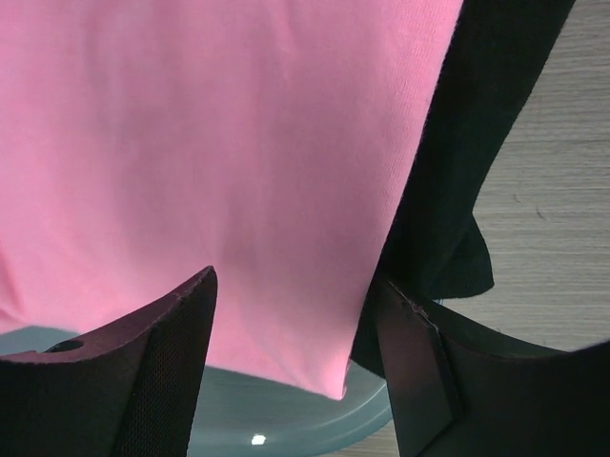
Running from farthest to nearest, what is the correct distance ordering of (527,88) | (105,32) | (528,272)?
(528,272)
(105,32)
(527,88)

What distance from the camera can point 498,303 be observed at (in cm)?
24.1

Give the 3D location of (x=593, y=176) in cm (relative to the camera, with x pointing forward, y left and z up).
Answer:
(21.0, -16.3, 3.1)

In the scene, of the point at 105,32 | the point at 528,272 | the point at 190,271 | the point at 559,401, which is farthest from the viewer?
the point at 528,272

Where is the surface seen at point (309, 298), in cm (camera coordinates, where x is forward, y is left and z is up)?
(14.9, -0.1, -2.7)

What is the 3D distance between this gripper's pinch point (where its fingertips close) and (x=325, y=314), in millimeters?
19

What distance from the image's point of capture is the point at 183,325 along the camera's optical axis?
0.10 m

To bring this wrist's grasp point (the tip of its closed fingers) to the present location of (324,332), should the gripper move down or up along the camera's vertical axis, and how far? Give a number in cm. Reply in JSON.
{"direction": "down", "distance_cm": 2.4}

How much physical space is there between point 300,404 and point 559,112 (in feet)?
0.68

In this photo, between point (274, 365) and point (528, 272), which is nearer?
point (274, 365)

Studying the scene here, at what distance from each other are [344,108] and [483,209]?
0.476 feet

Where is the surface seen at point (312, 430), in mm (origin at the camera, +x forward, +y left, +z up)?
(191, -3, -103)

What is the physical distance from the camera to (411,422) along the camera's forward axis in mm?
101

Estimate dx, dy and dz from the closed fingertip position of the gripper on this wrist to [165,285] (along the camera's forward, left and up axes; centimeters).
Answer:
(2.0, 6.0, -0.7)

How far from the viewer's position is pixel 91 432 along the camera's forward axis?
0.201 feet

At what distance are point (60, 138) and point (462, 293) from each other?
17.0cm

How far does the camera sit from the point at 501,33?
9.6 cm

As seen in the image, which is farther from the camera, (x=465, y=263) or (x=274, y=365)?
(x=274, y=365)

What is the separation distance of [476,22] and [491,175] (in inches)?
5.35

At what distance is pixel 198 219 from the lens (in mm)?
154

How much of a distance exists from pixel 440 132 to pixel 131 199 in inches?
4.82

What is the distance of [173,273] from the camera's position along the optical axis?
0.546 feet

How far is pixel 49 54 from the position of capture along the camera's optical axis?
5.26 inches

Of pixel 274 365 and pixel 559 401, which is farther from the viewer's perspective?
pixel 274 365

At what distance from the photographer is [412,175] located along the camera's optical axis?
0.377 feet

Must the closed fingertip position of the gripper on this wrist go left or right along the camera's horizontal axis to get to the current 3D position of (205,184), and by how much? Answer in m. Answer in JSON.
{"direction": "left", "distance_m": 0.036}
